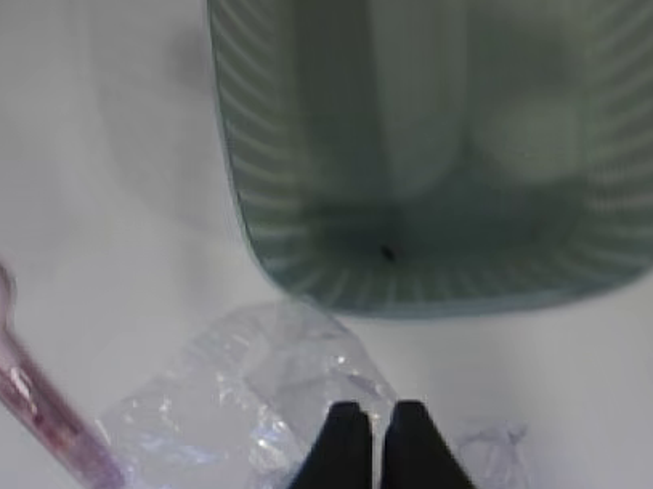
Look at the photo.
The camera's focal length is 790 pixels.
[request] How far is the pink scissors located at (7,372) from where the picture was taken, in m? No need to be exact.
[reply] 0.35
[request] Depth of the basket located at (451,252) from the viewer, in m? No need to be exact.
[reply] 0.34
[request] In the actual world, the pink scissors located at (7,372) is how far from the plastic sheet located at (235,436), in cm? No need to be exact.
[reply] 10
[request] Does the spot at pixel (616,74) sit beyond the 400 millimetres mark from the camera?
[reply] No
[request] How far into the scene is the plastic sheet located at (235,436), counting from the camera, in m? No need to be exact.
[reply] 0.34
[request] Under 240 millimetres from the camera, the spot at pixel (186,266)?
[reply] No
